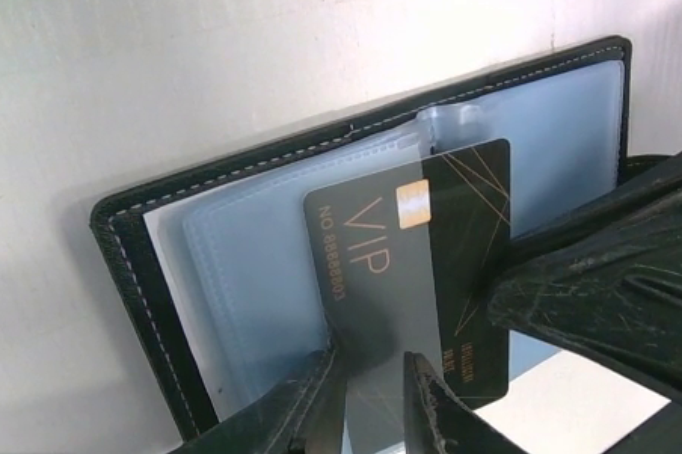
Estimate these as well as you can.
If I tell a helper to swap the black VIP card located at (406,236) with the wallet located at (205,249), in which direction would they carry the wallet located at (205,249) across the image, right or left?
Right
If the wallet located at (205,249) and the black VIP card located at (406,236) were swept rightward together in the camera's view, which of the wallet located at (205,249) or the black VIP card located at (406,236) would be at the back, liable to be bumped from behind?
The wallet
